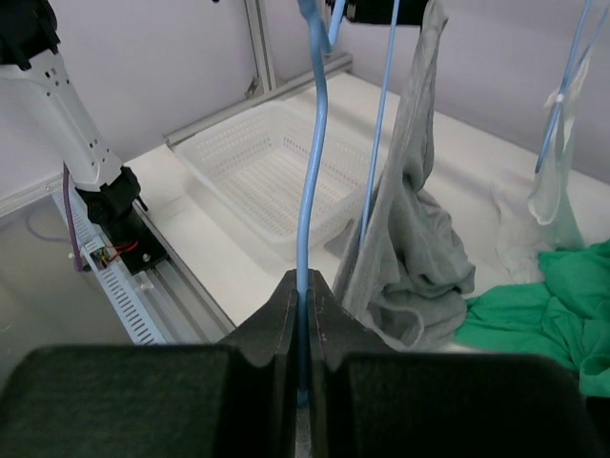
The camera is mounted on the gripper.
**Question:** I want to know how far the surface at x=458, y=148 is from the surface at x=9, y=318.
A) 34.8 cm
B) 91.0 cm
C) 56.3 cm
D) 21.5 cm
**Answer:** B

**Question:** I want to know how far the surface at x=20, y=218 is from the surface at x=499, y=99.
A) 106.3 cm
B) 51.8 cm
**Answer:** A

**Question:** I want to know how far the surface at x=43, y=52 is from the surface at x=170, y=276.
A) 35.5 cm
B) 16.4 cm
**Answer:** A

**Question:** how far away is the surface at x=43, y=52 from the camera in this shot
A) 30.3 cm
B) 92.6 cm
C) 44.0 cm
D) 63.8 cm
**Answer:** C

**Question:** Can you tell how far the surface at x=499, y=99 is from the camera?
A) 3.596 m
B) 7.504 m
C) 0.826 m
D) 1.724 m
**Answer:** C

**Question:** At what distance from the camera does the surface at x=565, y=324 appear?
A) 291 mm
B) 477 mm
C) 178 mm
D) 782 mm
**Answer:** B

